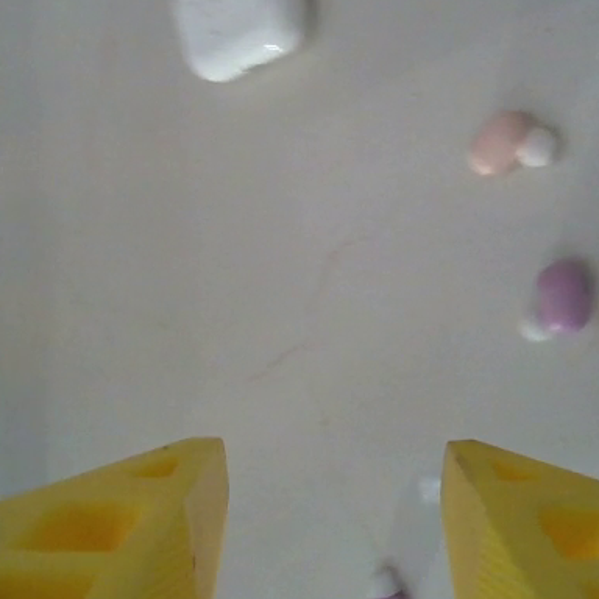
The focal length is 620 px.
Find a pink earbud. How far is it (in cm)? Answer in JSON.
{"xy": [501, 142], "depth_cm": 19.3}
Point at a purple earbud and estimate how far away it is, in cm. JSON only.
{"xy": [562, 295], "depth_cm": 18.7}
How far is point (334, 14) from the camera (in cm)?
22.9
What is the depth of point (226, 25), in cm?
23.2
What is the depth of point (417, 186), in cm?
22.1
